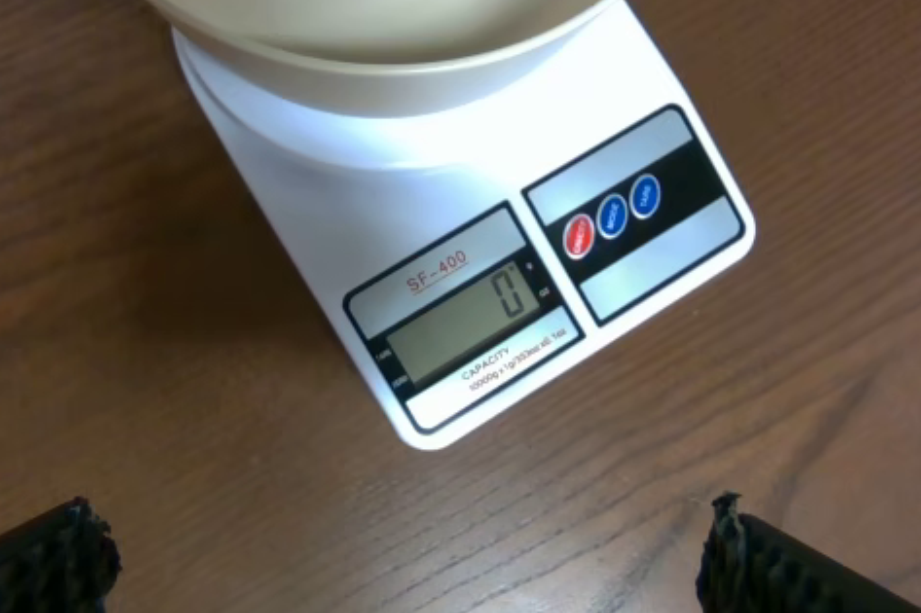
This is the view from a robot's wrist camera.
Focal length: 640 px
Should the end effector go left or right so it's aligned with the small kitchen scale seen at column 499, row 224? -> right
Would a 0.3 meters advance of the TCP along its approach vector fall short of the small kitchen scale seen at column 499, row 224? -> no
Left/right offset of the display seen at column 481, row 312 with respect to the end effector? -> right by 0.024 meters
